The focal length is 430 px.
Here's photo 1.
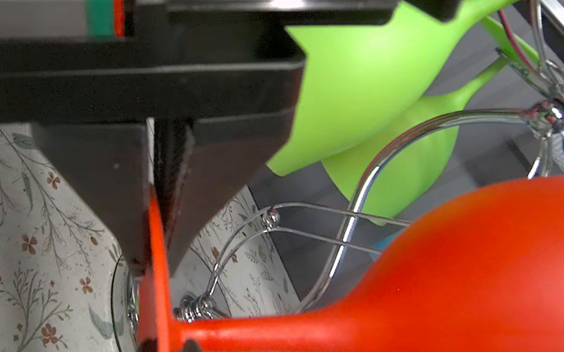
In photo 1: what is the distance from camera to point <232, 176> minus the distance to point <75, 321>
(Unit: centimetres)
-19.7 centimeters
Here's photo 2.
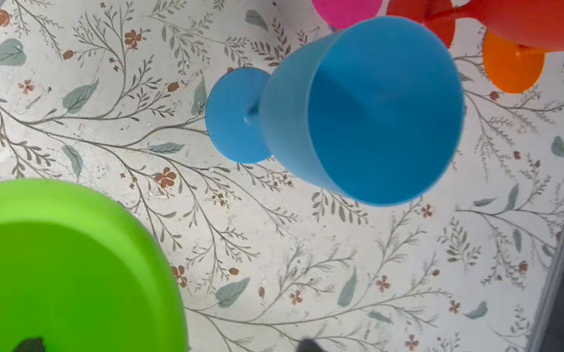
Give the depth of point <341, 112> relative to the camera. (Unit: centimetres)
28.4 centimeters
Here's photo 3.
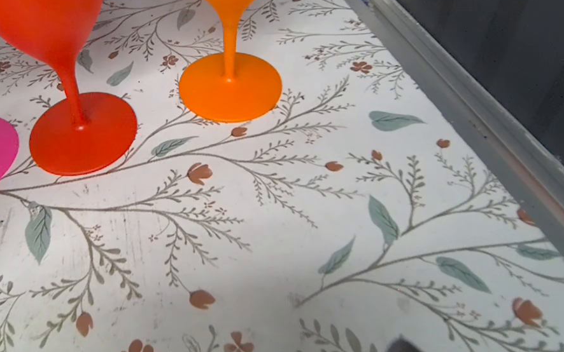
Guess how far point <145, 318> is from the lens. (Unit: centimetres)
20.4 centimeters
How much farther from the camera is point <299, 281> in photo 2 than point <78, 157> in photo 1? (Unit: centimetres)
33.1 centimeters
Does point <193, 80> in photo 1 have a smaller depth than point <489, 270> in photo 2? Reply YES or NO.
YES
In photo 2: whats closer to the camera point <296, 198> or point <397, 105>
point <397, 105>
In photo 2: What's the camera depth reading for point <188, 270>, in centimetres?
35.3 centimeters
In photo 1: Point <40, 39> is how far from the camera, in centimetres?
5.4 centimeters
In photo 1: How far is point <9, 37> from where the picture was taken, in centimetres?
5.2 centimeters
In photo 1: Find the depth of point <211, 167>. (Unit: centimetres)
8.3 centimeters
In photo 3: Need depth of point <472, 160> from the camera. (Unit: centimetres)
28.8 centimeters
